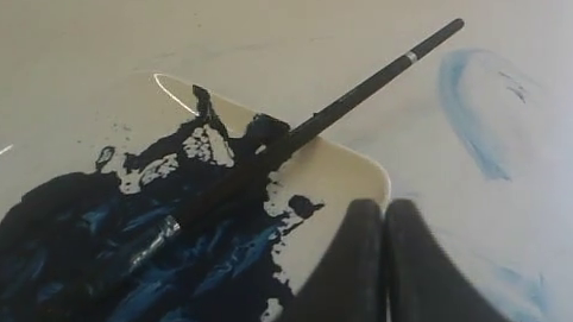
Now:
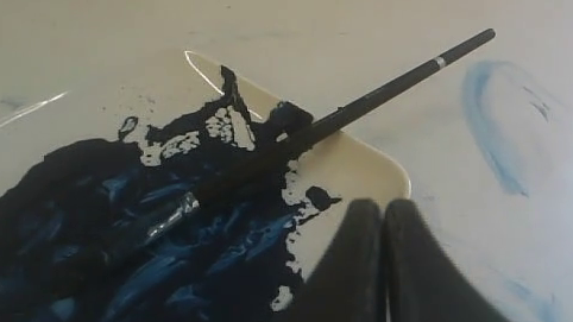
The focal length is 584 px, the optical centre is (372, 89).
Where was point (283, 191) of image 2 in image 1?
[265, 204]
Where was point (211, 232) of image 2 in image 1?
[195, 253]
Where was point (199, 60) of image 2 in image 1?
[169, 81]
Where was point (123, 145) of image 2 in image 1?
[101, 176]
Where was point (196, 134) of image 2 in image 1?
[174, 157]
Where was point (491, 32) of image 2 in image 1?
[460, 22]
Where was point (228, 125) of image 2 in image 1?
[206, 144]
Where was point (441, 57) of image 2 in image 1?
[412, 52]
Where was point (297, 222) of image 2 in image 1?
[282, 233]
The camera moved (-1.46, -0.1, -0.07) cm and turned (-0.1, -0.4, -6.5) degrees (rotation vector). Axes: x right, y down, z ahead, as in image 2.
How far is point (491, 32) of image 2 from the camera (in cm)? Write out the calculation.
Same point in image 1: (460, 22)
Lens distortion: small
With the camera's turn undone = (460, 22) rotated by (0.1, 0.4, 6.5) degrees = (471, 32)
Disparity in x = 471 - 491 = -20 px
Pixels from centre = 471 - 372 = 99 px
Depth = (focal length × move right - pixels from centre × move ahead) / disparity = (584 × (-1.46) - 99 × (-0.07)) / (-20) = (-852.64 - (-6.93)) / (-20) = -845.71 / (-20) = 42.3 cm
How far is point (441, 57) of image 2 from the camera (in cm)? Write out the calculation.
Same point in image 1: (412, 52)
Lens distortion: small
With the camera's turn undone = (412, 52) rotated by (0.1, 0.4, 6.5) degrees = (420, 56)
Disparity in x = 420 - 441 = -21 px
Pixels from centre = 420 - 372 = 48 px
Depth = (focal length × move right - pixels from centre × move ahead) / disparity = (584 × (-1.46) - 48 × (-0.07)) / (-21) = (-852.64 - (-3.36)) / (-21) = -849.28 / (-21) = 40.4 cm
